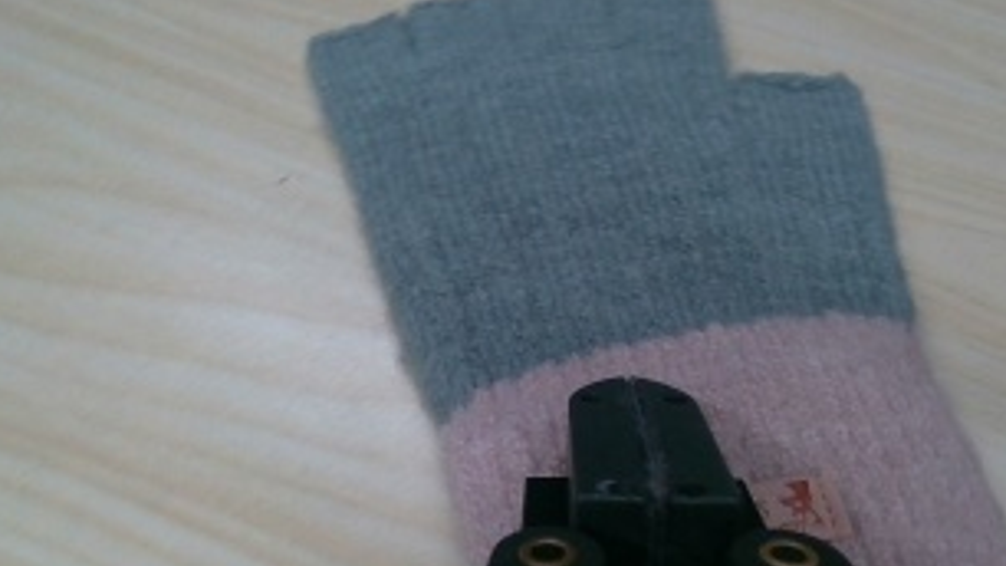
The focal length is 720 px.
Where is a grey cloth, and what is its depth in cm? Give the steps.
Position in the image: (616, 195)
Edge pixels: (367, 226), (865, 120)
Span in pixels = sqrt((865 - 367)^2 + (226 - 120)^2) = 509 px
True span ≈ 11.2 cm
Depth = focal length * true span / span in pixels = 720 * 11.2 / 509 = 15.8 cm
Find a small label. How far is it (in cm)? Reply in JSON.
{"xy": [793, 498], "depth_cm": 10.2}
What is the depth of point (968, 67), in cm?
16.6
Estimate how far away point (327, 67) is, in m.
0.166
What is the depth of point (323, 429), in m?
0.132
